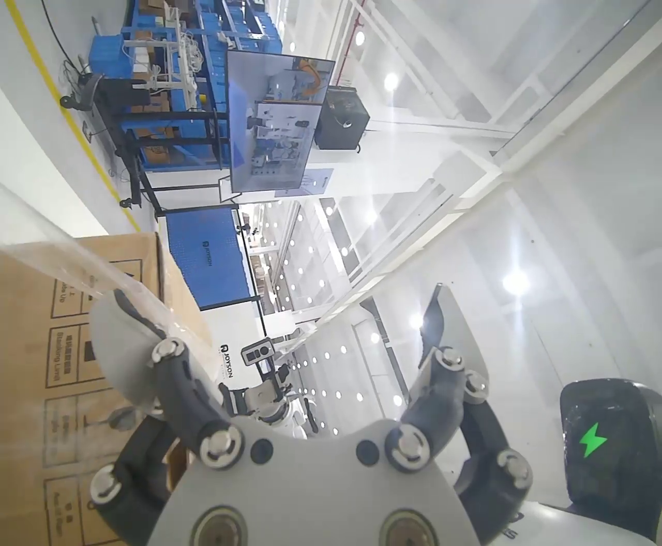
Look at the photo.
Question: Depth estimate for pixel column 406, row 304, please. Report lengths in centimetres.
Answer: 577.9 cm

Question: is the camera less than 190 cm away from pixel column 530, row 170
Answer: nope

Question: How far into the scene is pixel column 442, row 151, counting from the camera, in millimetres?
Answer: 4087 mm

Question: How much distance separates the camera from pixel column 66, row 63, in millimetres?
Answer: 1429 mm

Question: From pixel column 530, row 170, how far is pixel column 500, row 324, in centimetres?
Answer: 277.6 cm

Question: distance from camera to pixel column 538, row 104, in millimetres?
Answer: 3646 mm

